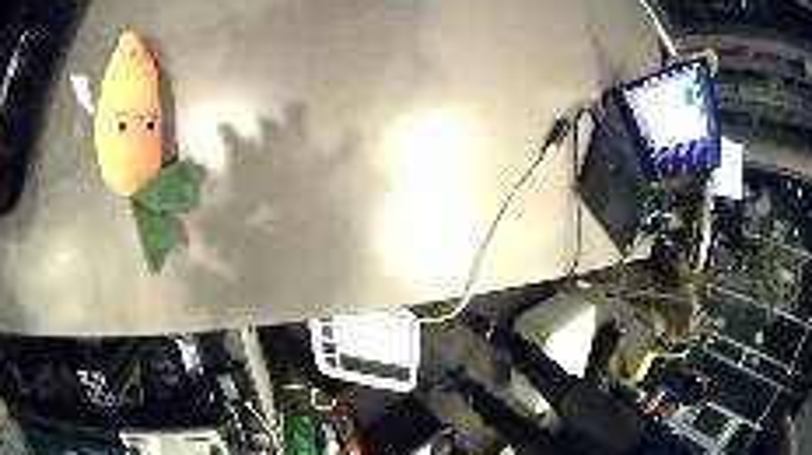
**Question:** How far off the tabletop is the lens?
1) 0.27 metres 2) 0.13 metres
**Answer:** 1) 0.27 metres

